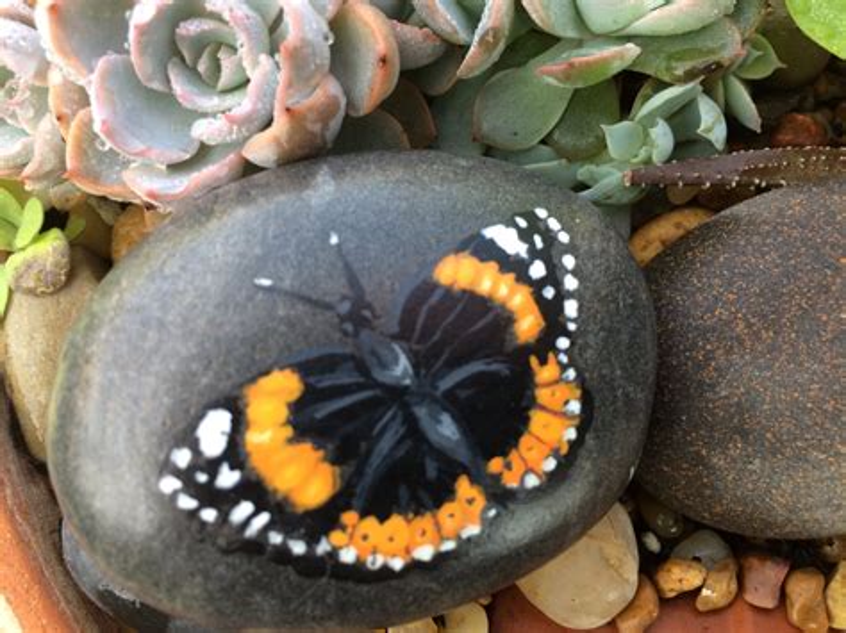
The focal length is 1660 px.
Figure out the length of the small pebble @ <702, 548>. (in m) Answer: Best guess, 0.011 m.
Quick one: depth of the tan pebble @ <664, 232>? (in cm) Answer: The camera is 32.6 cm from the tan pebble @ <664, 232>.
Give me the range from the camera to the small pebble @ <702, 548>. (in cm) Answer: Close to 32.6 cm.
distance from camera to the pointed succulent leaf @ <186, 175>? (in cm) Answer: Roughly 28.4 cm from the viewpoint.
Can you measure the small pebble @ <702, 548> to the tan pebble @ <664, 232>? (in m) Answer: Somewhere around 0.063 m.
